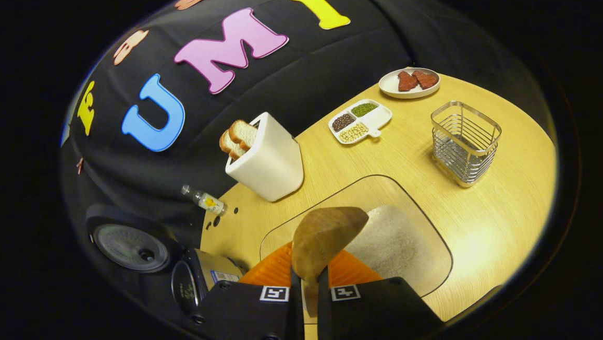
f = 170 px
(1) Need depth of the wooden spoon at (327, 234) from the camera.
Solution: 84 millimetres
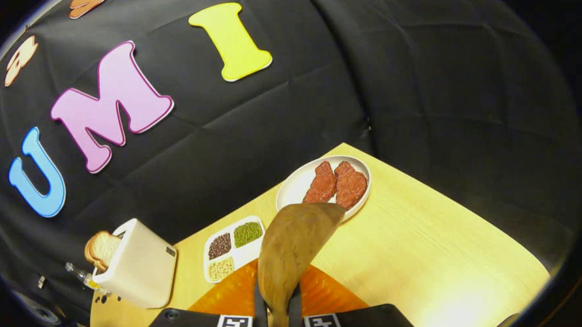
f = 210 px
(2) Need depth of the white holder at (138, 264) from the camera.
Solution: 304 millimetres
